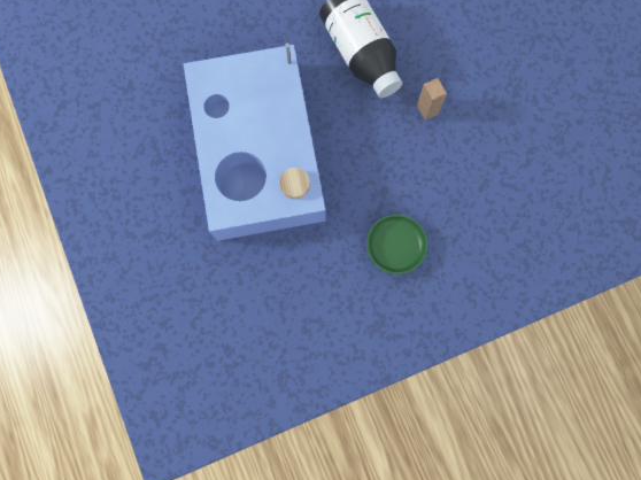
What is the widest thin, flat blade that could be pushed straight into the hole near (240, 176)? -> 0.054 m.
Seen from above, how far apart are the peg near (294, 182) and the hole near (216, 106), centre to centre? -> 0.122 m.
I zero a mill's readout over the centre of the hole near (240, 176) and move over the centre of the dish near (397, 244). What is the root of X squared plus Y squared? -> 0.179 m.
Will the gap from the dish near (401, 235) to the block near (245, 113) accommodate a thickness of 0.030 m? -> Yes.
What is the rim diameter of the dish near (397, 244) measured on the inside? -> 0.062 m.
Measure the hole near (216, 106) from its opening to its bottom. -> 0.017 m.
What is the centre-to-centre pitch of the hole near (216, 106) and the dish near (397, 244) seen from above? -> 0.242 m.
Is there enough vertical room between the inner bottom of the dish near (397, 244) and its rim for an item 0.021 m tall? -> No.
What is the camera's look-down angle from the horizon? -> 78 deg.
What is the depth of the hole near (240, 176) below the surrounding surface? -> 0.037 m.
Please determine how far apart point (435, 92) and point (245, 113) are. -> 0.204 m.
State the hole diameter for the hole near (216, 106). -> 0.028 m.
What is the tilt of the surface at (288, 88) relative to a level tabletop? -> 0 deg.
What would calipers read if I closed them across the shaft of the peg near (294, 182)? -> 0.031 m.
